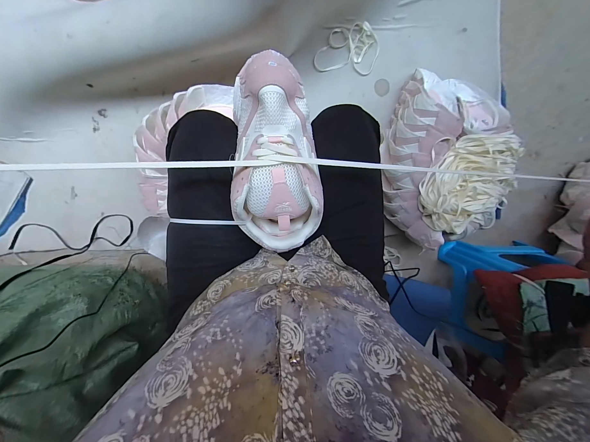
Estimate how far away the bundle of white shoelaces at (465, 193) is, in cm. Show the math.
Endpoints: (419, 186), (515, 185)
Real size ≈ 24.4 cm
Size in the image = √((515 − 419)² + (186 − 185)²) = 96 px
Focal length ≈ 250 px
Depth = focal length × real size / size in the image = 250 × 24.4 / 96 = 63.5 cm
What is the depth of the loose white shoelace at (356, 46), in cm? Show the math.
Endpoints: (316, 52), (379, 52)
Real size ≈ 18.4 cm
Size in the image = 379 − 316 = 63 px
Depth = focal length × real size / size in the image = 250 × 18.4 / 63 = 73.0 cm
